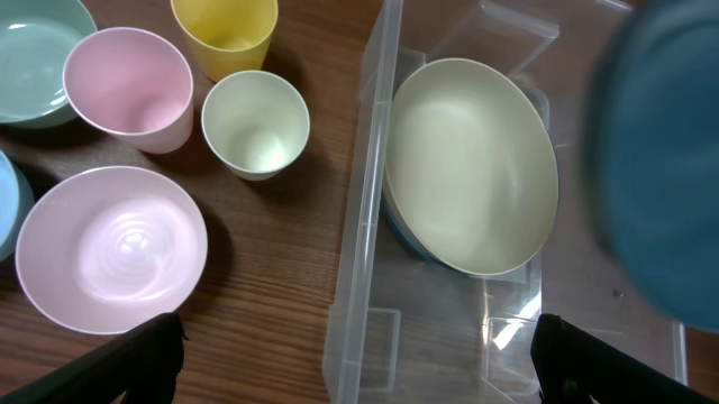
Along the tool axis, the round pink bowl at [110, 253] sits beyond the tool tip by 17.3 cm.
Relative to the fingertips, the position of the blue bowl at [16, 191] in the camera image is higher.
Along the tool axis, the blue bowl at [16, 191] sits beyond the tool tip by 15.2 cm.
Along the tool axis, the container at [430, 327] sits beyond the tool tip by 20.3 cm.
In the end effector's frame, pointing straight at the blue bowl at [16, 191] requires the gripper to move down.
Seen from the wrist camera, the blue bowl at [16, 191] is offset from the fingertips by 23.4 cm to the left.
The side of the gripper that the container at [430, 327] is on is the right.
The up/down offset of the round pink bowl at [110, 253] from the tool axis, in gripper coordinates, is 9.3 cm down.
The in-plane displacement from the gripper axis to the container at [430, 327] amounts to 7.0 cm to the right and 20.1 cm down.
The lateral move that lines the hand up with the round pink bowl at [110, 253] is 20.2 cm to the left.
